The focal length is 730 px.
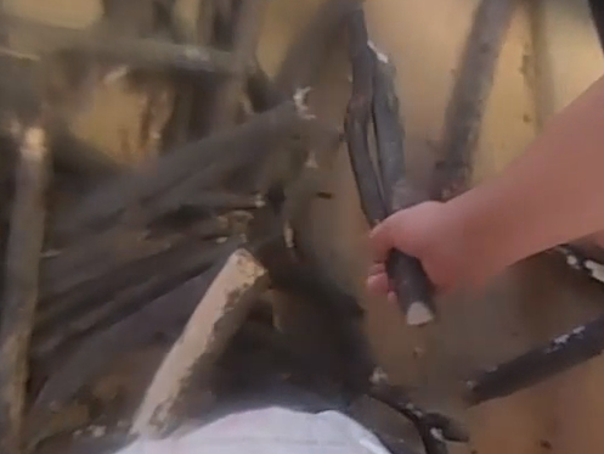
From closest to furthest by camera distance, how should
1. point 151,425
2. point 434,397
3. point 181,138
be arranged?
1. point 151,425
2. point 434,397
3. point 181,138

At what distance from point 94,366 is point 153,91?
11.85 inches

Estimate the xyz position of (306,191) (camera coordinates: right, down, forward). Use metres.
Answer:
(0.005, -0.037, 0.766)

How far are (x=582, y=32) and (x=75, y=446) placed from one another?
69.5cm

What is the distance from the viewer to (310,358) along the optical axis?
2.239 feet

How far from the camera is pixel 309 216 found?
75.9 cm

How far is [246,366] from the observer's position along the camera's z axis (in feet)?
2.21

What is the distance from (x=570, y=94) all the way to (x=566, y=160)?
45.7 centimetres

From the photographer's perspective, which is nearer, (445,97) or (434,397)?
(434,397)

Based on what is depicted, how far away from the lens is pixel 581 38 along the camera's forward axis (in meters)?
0.83

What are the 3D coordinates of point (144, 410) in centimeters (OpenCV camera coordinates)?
(-13.7, 16.0, 64.2)

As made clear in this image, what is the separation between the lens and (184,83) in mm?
787

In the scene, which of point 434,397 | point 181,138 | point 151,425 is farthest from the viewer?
point 181,138

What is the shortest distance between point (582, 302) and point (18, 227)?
0.54 meters

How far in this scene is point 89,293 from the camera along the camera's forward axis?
0.68m

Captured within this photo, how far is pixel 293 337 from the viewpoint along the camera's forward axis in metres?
0.69

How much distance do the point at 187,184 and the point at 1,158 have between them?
0.697ft

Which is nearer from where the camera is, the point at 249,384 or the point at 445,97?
the point at 249,384

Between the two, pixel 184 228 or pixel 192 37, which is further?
pixel 192 37

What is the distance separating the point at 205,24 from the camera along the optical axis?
799 millimetres

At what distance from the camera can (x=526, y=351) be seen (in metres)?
0.73

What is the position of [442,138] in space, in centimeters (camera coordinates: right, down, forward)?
(15.5, -9.7, 79.8)

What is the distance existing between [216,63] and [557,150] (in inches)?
15.84
